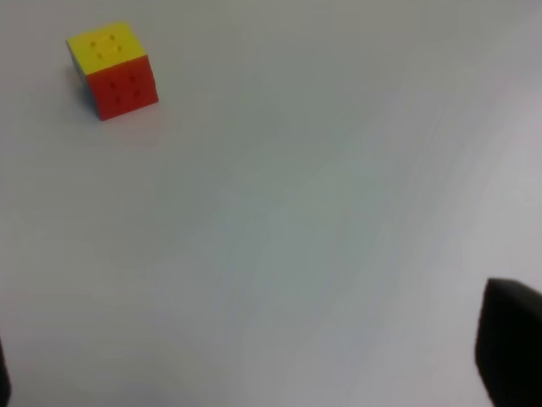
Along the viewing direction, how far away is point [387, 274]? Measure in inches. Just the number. 16.1
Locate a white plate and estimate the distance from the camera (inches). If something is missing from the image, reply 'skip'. skip
